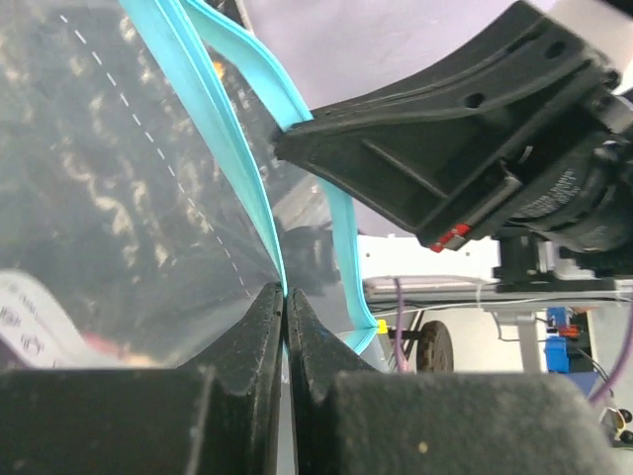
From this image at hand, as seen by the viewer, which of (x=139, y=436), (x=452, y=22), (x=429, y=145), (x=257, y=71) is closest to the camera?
(x=139, y=436)

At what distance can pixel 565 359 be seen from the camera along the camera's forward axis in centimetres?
304.8

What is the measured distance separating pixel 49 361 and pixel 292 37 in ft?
1.97

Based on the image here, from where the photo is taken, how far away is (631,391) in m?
2.75

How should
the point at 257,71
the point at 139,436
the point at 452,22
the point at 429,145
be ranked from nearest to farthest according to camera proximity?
the point at 139,436
the point at 257,71
the point at 429,145
the point at 452,22

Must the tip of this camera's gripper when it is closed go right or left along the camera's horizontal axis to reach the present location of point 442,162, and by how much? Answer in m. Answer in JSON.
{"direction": "right", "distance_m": 0.068}

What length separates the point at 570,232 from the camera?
0.23 metres

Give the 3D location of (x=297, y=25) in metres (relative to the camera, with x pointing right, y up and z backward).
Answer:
(-0.032, 0.347, -0.699)

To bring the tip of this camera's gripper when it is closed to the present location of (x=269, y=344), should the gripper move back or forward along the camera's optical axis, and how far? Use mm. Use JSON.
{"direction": "back", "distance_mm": 58}

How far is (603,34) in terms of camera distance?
176 millimetres

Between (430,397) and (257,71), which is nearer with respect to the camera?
(430,397)

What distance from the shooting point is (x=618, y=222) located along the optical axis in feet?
0.78

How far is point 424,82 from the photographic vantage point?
0.615ft

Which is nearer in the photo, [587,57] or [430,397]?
[430,397]

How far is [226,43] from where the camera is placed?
0.15 metres

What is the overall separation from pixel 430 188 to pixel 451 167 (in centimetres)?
1.3

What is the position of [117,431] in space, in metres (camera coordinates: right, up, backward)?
(-0.014, -0.014, -0.030)

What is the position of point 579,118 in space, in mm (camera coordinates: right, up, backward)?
(103, 47, -174)

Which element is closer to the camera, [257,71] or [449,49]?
[257,71]

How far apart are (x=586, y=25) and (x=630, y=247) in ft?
0.48

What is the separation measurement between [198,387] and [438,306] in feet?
2.76

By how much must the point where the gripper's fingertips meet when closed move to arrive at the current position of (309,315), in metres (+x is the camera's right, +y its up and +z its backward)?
(0.010, -0.001, 0.040)

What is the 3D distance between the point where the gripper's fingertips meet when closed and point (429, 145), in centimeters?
9.3

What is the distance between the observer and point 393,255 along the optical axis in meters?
0.53

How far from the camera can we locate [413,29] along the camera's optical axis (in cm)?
63.3

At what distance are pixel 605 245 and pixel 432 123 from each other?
5.71 inches
